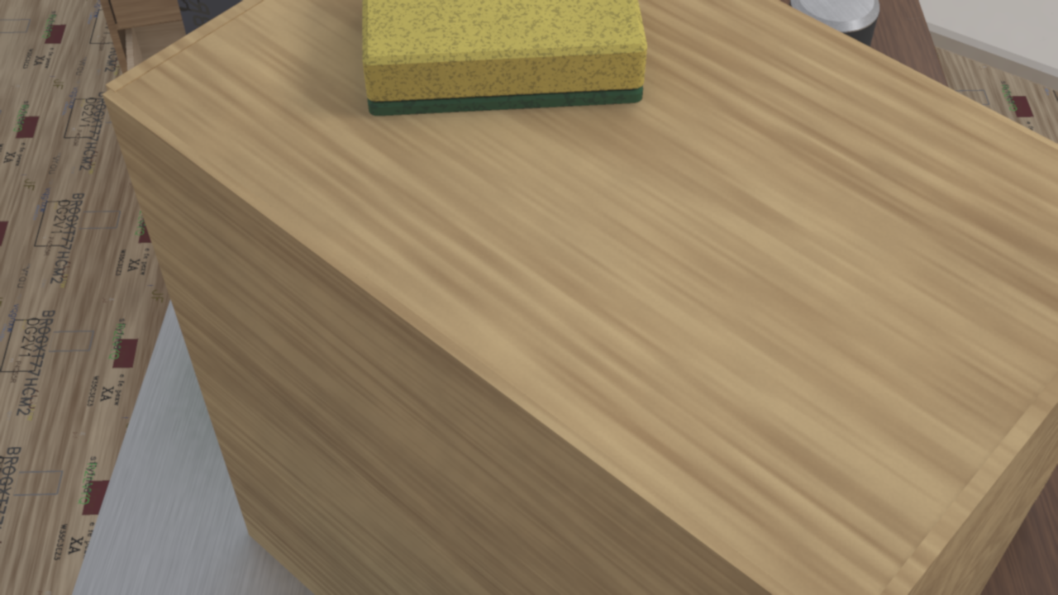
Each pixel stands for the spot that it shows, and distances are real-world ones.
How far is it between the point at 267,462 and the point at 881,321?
0.309 m

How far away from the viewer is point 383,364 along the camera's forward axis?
0.434 metres

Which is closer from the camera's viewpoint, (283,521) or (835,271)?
(835,271)

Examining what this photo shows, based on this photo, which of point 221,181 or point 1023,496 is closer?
point 221,181

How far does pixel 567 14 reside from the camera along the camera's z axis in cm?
45.2

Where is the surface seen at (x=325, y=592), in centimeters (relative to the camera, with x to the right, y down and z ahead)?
(-10.4, 15.0, 67.0)

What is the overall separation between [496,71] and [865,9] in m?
0.409

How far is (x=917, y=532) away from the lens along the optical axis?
35.5cm

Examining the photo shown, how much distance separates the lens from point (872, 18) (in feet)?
2.565

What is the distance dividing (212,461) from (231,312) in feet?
0.832

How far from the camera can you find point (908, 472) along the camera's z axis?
36.7 cm

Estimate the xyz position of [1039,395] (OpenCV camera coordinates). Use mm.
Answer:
(148, 28, 383)

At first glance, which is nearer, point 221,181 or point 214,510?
point 221,181

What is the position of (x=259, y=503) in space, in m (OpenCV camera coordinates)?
(-0.134, 0.103, 0.655)

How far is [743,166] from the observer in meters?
0.443

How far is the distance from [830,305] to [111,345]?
1581mm

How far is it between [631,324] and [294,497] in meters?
0.260

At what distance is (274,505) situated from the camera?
0.637 m

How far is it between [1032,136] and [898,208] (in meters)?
0.070

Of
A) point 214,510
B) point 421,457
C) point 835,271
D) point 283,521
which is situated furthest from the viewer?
point 214,510

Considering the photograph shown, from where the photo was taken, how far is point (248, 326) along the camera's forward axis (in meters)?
0.505

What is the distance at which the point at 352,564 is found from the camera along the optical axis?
0.604 meters

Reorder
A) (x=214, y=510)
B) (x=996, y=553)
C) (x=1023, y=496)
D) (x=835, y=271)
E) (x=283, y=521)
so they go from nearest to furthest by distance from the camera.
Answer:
(x=835, y=271)
(x=1023, y=496)
(x=996, y=553)
(x=283, y=521)
(x=214, y=510)
